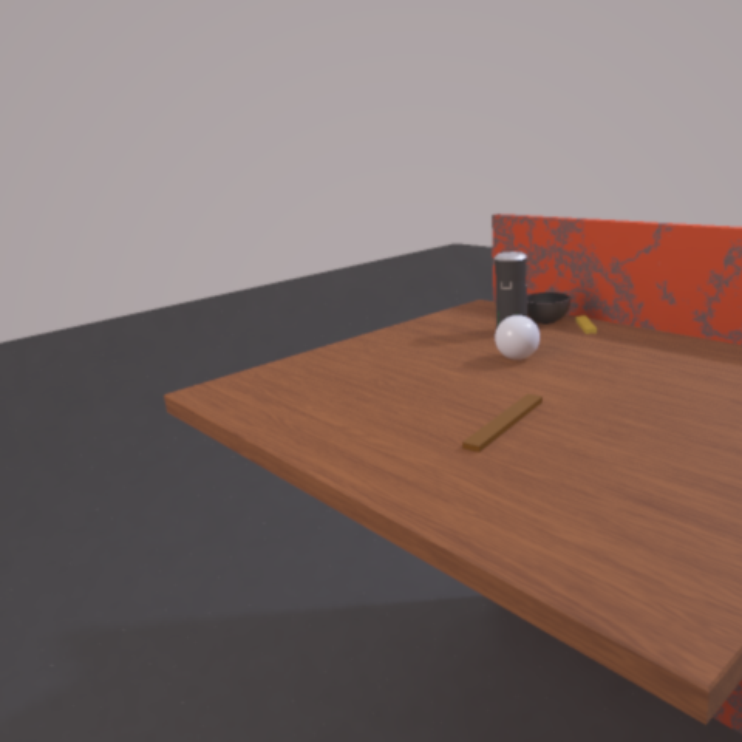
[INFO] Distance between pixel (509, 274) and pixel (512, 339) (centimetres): 16.8 centimeters
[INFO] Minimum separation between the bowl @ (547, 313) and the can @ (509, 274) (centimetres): 1.2 centimeters
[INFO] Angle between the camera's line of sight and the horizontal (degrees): 19 deg
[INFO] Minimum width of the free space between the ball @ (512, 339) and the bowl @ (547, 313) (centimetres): 13.4 centimeters
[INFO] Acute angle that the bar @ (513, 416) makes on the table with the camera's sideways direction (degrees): 52 deg
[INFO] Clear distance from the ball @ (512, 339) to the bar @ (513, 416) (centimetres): 13.7 centimeters
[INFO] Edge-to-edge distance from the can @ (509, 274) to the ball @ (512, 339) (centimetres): 9.0 centimeters
